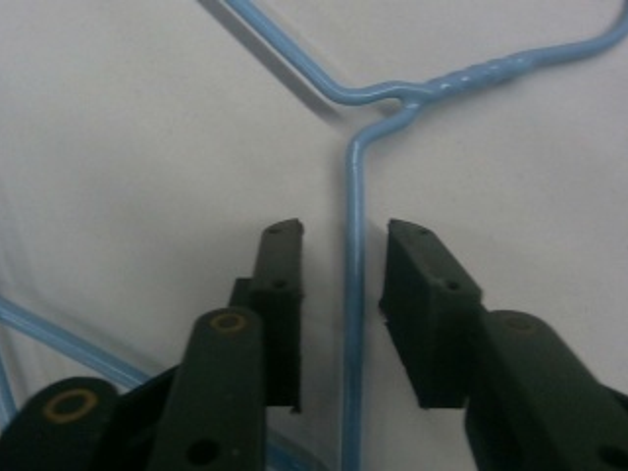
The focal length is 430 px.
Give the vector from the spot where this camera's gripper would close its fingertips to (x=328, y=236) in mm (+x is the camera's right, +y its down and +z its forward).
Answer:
(-3, -6, 0)

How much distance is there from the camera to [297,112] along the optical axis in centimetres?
11.5

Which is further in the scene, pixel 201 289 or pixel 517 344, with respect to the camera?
pixel 201 289

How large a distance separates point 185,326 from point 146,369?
15 millimetres

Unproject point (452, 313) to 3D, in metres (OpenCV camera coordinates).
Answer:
(0.023, 0.013, 0.071)

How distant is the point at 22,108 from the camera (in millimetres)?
113

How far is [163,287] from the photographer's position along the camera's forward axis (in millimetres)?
110

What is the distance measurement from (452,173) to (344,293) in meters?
0.043

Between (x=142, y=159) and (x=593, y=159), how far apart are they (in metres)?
0.122

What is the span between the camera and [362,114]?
116 millimetres

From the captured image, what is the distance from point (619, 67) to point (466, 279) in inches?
3.61

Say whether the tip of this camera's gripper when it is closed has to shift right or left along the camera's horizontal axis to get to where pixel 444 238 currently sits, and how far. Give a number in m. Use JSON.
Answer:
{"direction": "right", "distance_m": 0.028}

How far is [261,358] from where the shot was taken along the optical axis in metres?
0.062

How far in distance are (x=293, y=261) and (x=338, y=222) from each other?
36 mm

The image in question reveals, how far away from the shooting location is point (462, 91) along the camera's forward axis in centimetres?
11.7

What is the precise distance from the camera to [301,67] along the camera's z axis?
0.115 m

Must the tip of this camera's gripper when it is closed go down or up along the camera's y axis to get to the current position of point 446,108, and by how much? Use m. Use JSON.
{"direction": "up", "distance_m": 0.041}

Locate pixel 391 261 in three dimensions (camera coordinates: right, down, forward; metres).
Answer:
(0.016, 0.006, 0.089)

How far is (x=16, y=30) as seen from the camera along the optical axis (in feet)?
0.376

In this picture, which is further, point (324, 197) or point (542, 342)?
point (324, 197)

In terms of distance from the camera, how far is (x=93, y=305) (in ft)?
0.357

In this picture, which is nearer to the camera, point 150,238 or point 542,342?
point 542,342

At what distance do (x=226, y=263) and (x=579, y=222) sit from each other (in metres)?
0.095

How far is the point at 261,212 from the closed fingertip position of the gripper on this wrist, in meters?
0.024

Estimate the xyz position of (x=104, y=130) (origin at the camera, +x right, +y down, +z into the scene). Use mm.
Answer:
(-56, -28, 113)
